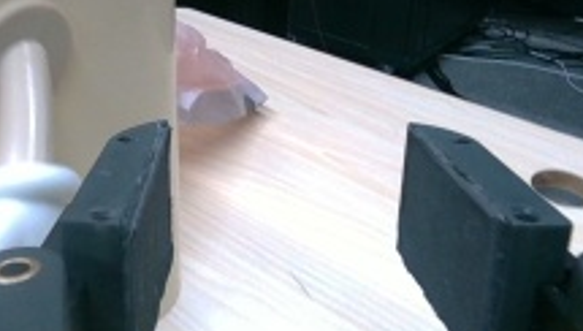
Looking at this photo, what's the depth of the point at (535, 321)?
Approx. 7.8 cm
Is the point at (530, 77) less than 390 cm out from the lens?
Yes
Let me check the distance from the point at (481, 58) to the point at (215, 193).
Approx. 194.2 cm
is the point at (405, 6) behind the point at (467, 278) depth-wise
Yes
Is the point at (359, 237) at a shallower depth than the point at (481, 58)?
Yes
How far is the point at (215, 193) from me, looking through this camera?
Approx. 46.2 cm
